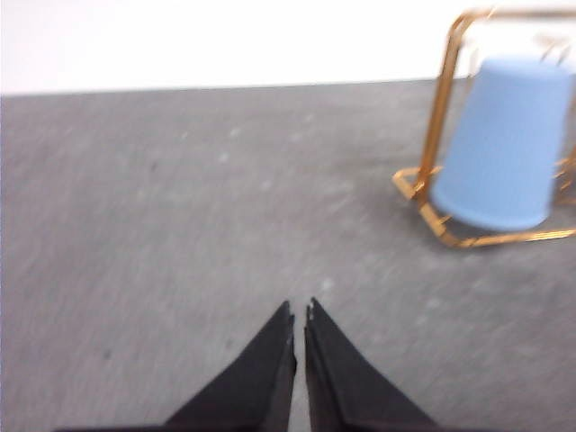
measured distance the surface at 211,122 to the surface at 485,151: 38.1 centimeters
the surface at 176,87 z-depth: 68.0 centimeters
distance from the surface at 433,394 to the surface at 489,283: 11.4 centimeters
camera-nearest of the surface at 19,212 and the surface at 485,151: the surface at 485,151
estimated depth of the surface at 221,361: 25.1 centimeters
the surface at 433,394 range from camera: 23.5 centimeters
